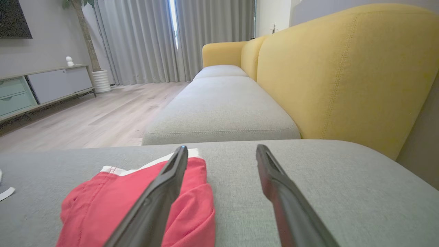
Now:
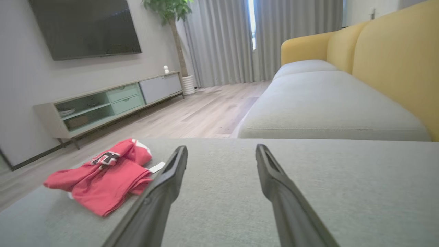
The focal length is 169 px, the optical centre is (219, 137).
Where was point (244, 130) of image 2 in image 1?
[146, 135]
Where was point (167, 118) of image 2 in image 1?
[70, 122]
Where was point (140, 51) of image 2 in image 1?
[29, 36]
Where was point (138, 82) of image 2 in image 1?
[25, 76]
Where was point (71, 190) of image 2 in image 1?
out of view
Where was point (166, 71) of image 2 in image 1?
[70, 63]
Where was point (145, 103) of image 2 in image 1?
[38, 103]
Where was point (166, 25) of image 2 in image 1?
[69, 8]
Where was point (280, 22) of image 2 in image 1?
[201, 25]
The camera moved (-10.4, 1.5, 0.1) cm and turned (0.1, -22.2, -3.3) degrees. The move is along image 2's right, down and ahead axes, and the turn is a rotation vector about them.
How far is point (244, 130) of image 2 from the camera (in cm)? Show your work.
In image 1: (146, 135)
Lens distortion: small
Corrected for the turn = (146, 135) rotated by (-0.1, 22.2, 3.3) degrees = (216, 133)
Disparity in x = 216 - 244 = -28 px
Pixels from centre = 216 - 219 = -3 px
Depth = (focal length * move right - pixels from centre * move ahead) / disparity = (169 * (-10.4) - (-3) * 0.1) / (-28) = (-1757.6 - (-0.3)) / (-28) = -1757.3 / (-28) = 62.8 cm
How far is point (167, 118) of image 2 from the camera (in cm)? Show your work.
In image 1: (70, 122)
Lens distortion: too large to triangulate
Estimated depth ~ 210.7 cm
